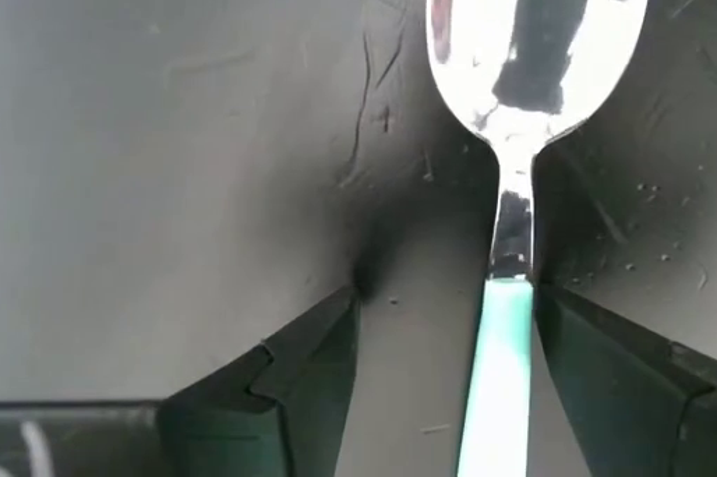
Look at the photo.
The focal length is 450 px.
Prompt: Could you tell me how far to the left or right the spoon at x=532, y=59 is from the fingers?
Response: 1.2 cm right

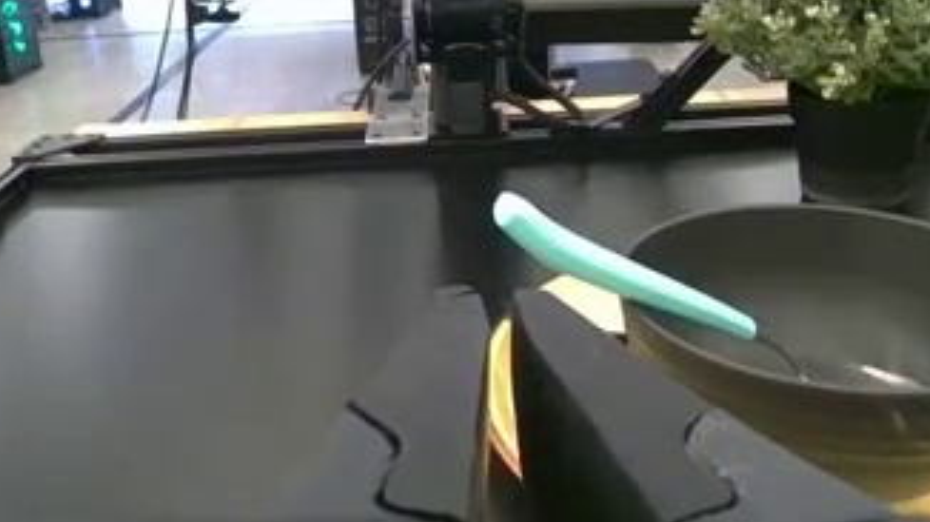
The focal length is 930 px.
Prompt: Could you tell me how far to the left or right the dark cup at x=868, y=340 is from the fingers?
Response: 16.8 cm right

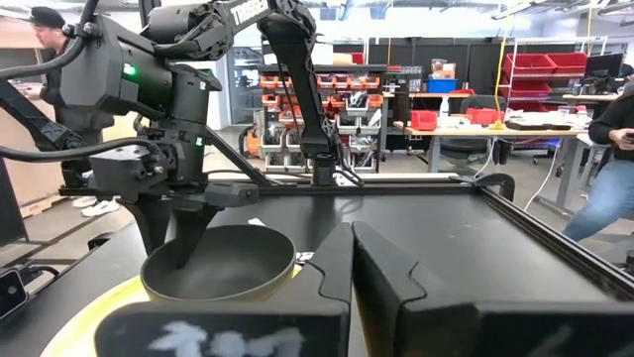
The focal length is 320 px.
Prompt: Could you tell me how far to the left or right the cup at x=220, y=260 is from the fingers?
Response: 12.7 cm left

